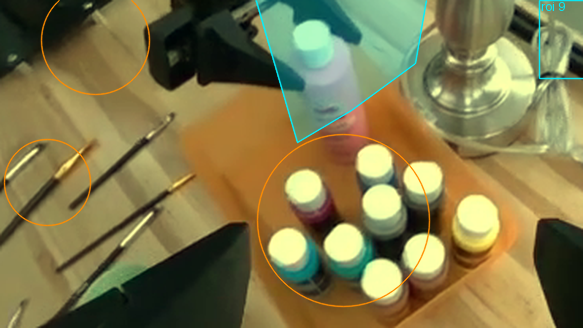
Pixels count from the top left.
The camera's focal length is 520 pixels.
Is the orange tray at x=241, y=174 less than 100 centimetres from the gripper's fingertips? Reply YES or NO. YES.
